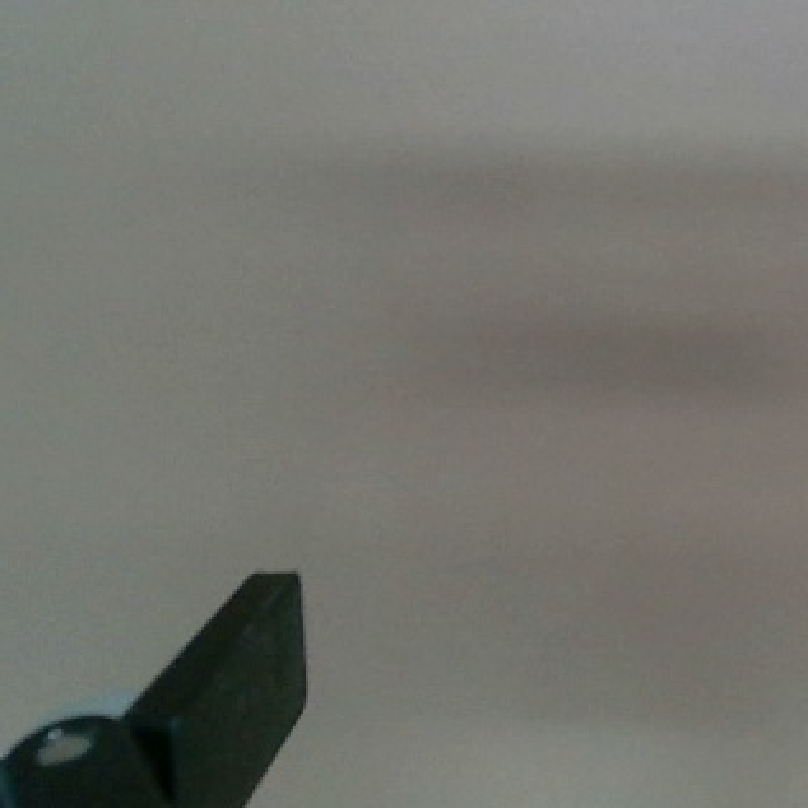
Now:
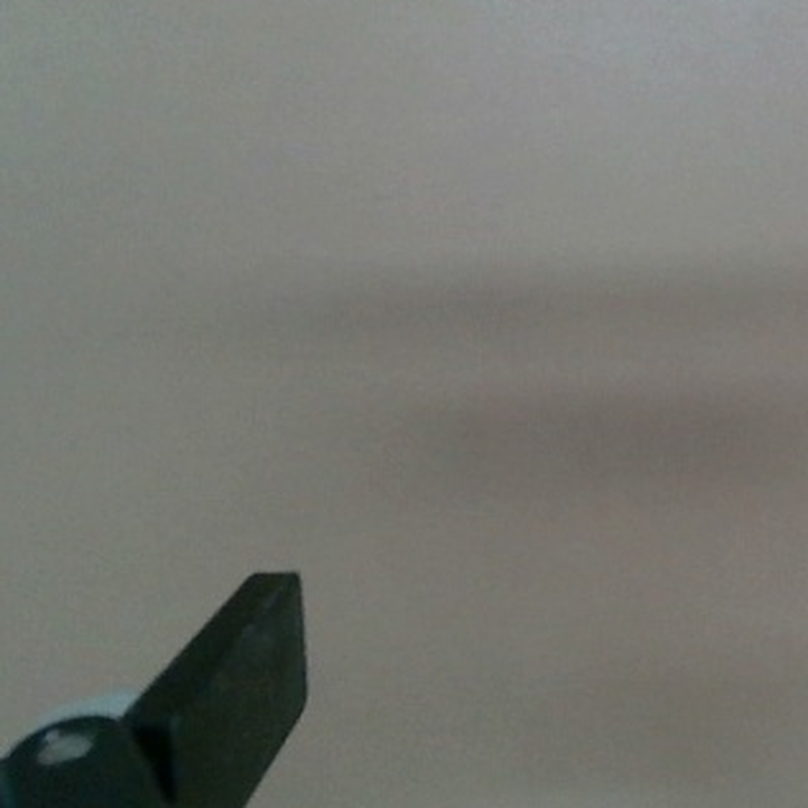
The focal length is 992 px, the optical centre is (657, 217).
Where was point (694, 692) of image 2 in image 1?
[709, 637]
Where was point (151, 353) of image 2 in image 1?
[137, 258]
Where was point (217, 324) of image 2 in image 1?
[208, 231]
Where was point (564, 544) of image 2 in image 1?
[578, 480]
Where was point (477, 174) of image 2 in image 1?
[496, 77]
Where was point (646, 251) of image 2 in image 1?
[680, 170]
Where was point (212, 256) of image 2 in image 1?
[202, 155]
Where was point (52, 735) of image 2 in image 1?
on the gripper
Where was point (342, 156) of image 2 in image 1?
[345, 50]
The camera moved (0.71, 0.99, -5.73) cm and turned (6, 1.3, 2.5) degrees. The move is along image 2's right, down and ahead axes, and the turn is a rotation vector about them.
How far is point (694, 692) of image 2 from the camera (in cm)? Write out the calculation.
Match in image 1: (709, 637)
Lens distortion: small
Without the rotation = (709, 637) rotated by (-6, -1.3, -2.5) degrees = (710, 763)
Parallax in y = 763 - 692 = 71 px
Pixels from centre = 763 - 217 = 546 px
Depth = (focal length · move down - pixels from centre · move ahead) / parallax = (992 · 0.99 - 546 · (-5.73)) / 71 = (982.08 - (-3128.58)) / 71 = 4110.66 / 71 = 57.9 cm
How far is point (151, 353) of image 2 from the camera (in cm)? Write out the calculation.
Match in image 1: (137, 258)
Lens distortion: small
Without the rotation = (137, 258) rotated by (-6, -1.3, -2.5) degrees = (107, 388)
Parallax in x = 107 - 151 = -44 px
Pixels from centre = 107 - 657 = -550 px
Depth = (focal length · move right - pixels from centre · move ahead) / parallax = (992 · 0.71 - (-550) · (-5.73)) / (-44) = (704.32 - 3151.5) / (-44) = -2447.18 / (-44) = 55.6 cm
